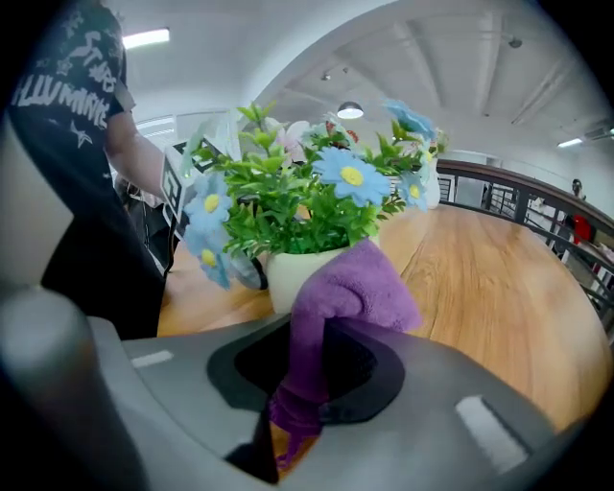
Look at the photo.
Depth of pixel (344, 317) from the viewer?
Estimated at 9.1 centimeters.

Find the depth of pixel (438, 305).
I'd estimate 12.5 centimeters.

Tell me the distance from the viewpoint to pixel (414, 217).
The camera is 40.4 centimeters from pixel (414, 217).

Find the distance between pixel (350, 301) and the camera.
Depth: 9.2 centimeters.

Would pixel (306, 375) be more than 6 centimeters from the camera in this shot?
Yes

